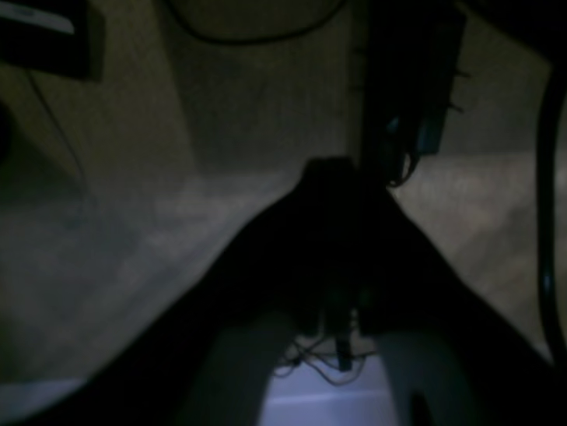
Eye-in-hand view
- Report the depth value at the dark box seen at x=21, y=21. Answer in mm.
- I'd say 564 mm.
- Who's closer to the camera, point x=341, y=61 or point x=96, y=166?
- It looks like point x=341, y=61 is nearer.
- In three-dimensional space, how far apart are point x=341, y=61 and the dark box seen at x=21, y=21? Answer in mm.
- Close to 409 mm.
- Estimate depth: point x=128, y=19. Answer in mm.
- It's roughly 577 mm from the lens.
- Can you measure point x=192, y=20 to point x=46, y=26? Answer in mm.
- Estimated: 179 mm.
